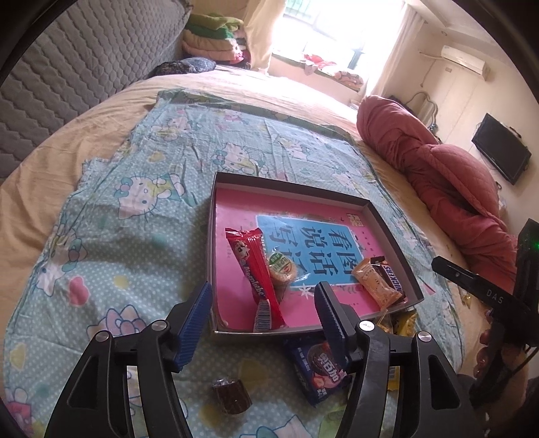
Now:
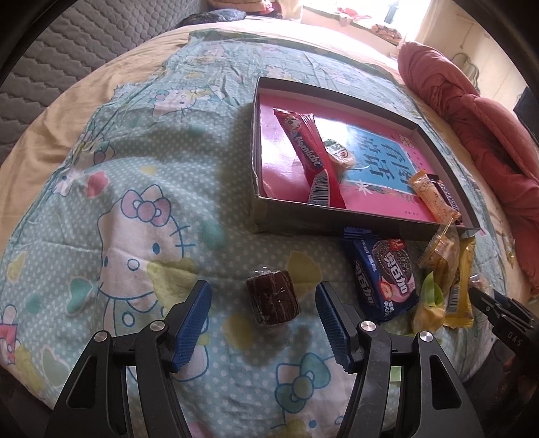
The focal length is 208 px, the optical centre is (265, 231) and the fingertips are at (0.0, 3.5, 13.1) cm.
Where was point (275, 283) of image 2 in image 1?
[231, 390]
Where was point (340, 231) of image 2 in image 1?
[281, 343]
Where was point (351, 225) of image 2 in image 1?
[290, 338]
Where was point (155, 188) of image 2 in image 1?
[131, 308]
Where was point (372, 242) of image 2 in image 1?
[307, 347]
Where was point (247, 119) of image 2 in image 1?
[204, 225]
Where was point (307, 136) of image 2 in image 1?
[253, 266]
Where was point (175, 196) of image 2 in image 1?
[148, 318]
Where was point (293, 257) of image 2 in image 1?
[245, 364]
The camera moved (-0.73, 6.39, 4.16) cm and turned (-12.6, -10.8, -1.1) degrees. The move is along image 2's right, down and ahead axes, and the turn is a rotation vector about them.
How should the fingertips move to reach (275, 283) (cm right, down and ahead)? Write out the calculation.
In image 1: (231, 390)
Lens distortion: too large to triangulate
Estimated depth ≈ 10.9 cm
Right of the camera = (x − centre x) × depth ÷ focal length = (275 − 265) × 10.9 ÷ 208 = 0.5 cm
Down from the camera = (y − centre y) × depth ÷ focal length = (283 − 231) × 10.9 ÷ 208 = 2.7 cm
From the fingertips = (right, down, depth) − fingertips = (0.5, 2.7, 10.9) − (0.0, 3.5, 13.1) = (0.5, -0.8, -2.2) cm
If I closed now, would that point be between the fingertips? maybe
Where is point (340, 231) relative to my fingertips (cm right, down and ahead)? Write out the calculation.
In image 1: (281, 343)
Lens distortion: too large to triangulate
Estimated depth ≈ 14.9 cm
Right of the camera ≈ 5.6 cm
Down from the camera ≈ 0.0 cm
From the fingertips = (right, down, depth) − fingertips = (5.6, 0.0, 14.9) − (0.0, 3.5, 13.1) = (5.6, -3.5, 1.8) cm
If I closed now, would that point be between the fingertips? no
